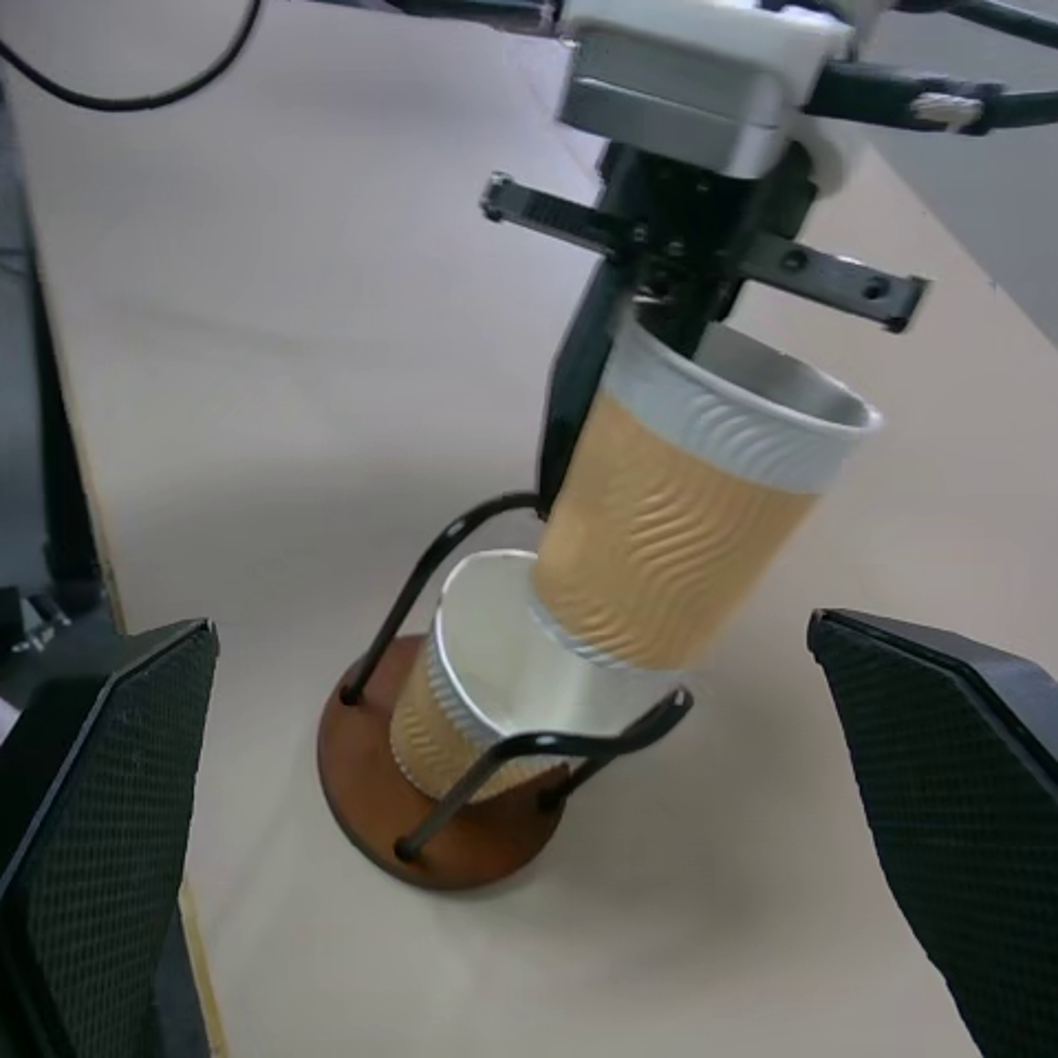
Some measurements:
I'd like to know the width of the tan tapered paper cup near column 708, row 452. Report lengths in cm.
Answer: 5.8
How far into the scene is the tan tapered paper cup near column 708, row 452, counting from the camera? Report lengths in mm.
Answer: 208
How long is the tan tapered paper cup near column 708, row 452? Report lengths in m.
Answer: 0.099
